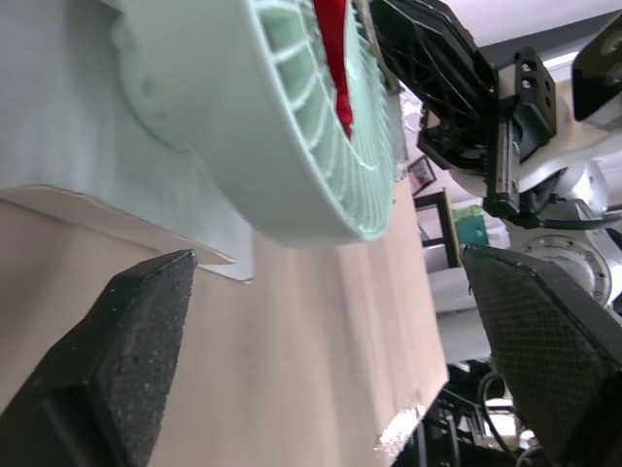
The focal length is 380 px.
Determine whether pixel column 29, row 84 is located at a distance greater than 17 cm from the camera. Return a boolean.
Answer:
false
how far is it pixel column 572, row 285 to pixel column 442, row 28
Answer:
11.5 cm
For this image, determine the depth of pixel column 442, row 28.
Answer:
14.4 cm
depth of pixel column 385, row 266
Answer:
40.5 cm
Find the distance between pixel column 18, row 32 and the camera.
Answer:
9.7 cm
Under 10 cm from the camera, pixel column 571, row 174? Return a boolean.
Answer:
false
